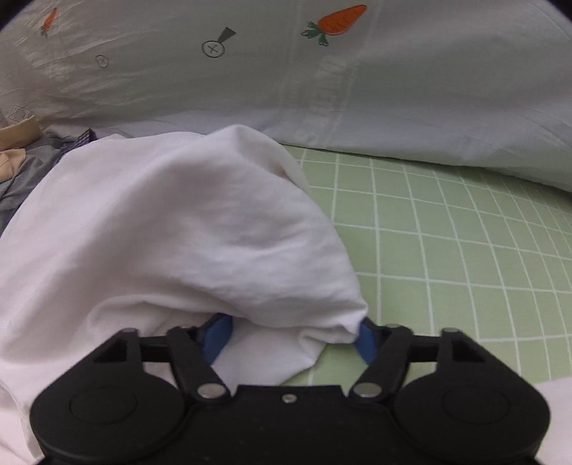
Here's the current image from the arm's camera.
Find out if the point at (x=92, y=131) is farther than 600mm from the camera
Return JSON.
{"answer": false}
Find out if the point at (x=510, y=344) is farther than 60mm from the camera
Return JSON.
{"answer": true}
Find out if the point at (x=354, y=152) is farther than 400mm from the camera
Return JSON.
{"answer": false}
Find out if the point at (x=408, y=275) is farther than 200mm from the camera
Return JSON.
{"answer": false}
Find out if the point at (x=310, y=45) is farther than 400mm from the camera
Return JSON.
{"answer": false}
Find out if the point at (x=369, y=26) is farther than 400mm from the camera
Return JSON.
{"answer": false}
